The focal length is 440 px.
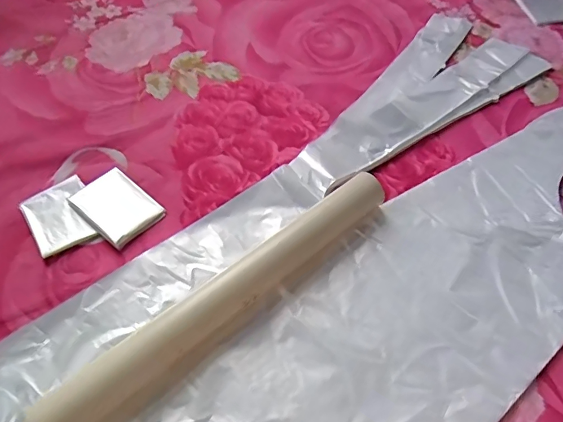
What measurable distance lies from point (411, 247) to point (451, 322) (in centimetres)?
8.1

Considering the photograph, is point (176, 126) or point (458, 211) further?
point (176, 126)

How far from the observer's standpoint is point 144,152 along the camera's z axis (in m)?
0.508

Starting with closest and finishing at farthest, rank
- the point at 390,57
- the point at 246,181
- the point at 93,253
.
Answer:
the point at 93,253
the point at 246,181
the point at 390,57

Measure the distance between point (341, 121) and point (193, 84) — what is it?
0.204 meters

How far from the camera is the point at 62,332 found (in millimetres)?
379

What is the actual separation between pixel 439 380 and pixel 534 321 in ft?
0.361

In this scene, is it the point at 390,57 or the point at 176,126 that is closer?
the point at 176,126

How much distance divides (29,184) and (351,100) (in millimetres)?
400

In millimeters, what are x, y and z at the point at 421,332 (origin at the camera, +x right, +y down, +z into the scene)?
(125, 109, 391)

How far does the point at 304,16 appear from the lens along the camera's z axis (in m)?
0.681

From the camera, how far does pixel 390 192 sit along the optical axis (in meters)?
0.490

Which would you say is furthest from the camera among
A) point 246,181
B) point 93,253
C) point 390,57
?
point 390,57

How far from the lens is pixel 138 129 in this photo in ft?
1.745

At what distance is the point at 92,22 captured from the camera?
66.0 cm

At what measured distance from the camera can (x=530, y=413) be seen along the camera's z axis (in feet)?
1.180

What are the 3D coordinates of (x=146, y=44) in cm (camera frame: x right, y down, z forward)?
(-19.3, -23.8, 62.8)

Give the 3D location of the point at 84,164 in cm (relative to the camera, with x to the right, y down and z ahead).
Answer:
(-22.3, -5.3, 49.7)

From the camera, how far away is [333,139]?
509 mm

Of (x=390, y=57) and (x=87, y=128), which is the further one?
(x=390, y=57)

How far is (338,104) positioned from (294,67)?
0.299ft

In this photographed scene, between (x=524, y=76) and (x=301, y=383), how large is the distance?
19.93 inches

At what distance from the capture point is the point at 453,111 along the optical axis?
55.6 cm
